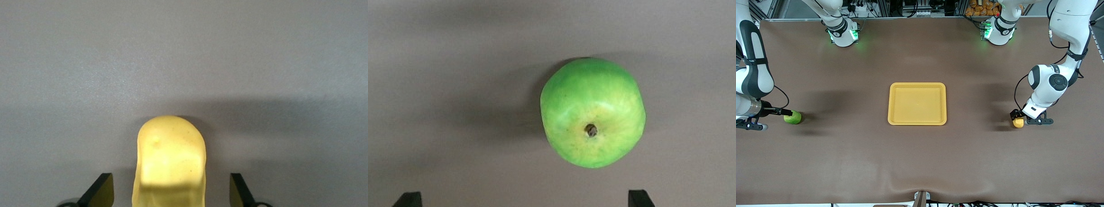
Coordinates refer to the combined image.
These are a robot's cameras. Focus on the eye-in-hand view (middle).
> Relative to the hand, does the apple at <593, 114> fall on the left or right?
Easy: right.
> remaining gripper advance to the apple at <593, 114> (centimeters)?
7.8 cm.
